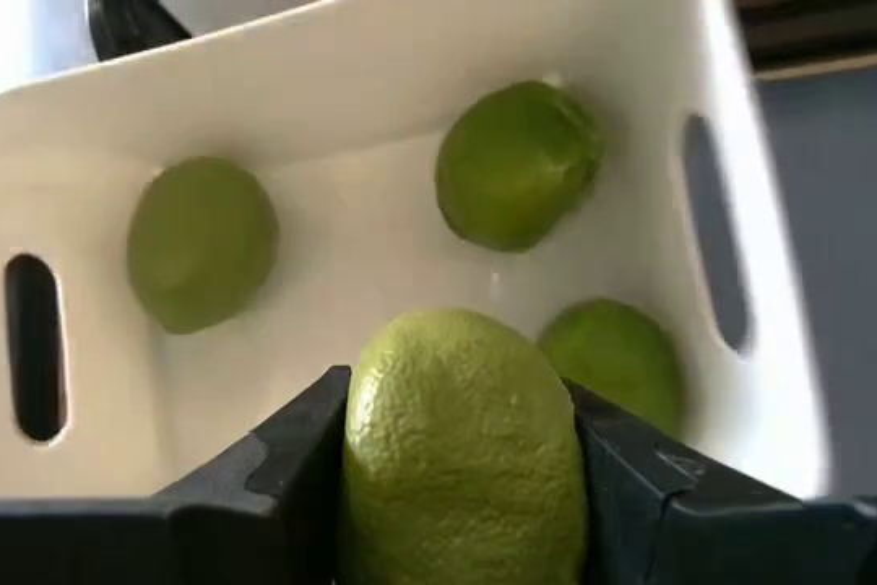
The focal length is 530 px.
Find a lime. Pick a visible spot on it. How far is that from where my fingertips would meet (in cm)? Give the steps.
Where the fingertips would meet: pixel (439, 390), depth ≈ 11.0 cm
Lime: pixel (203, 225), depth ≈ 18.5 cm
Forward = object depth − fingertip depth = 18.5 − 11.0 = 7.5 cm
Right of the fingertips ≈ -7.6 cm
Down from the fingertips ≈ -4.5 cm
Straight-line distance = √(forward² + right² + down²) = √(7.5² + (-7.6)² + (-4.5)²) = 11.6 cm
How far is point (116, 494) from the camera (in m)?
0.193
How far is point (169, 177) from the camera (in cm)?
19.0
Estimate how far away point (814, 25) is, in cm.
17.8
